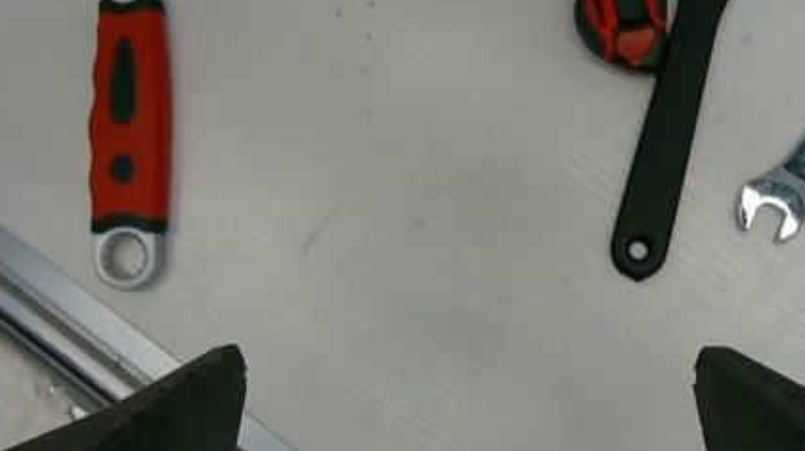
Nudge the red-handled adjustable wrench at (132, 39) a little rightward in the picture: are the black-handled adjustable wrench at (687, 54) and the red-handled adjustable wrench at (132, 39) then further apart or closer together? Closer together.
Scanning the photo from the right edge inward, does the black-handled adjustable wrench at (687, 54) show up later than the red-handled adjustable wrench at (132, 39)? No.
